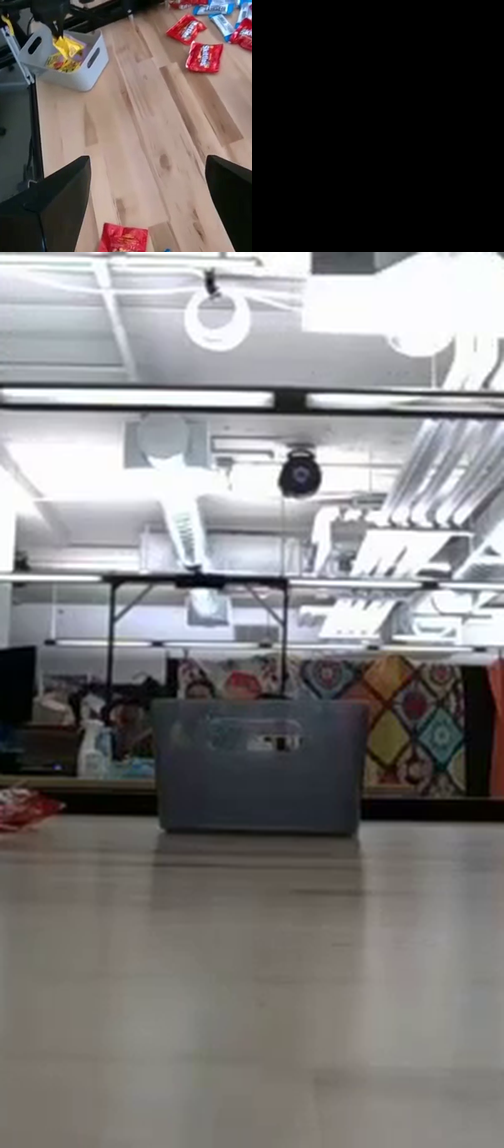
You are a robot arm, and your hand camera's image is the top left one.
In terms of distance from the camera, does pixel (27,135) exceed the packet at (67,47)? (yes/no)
yes
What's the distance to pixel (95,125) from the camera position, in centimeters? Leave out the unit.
51.1
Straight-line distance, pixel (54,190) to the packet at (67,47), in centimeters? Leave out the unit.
53.2
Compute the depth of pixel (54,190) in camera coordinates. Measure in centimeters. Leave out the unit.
7.1
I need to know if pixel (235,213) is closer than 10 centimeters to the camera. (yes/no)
yes
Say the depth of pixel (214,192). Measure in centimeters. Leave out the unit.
9.6
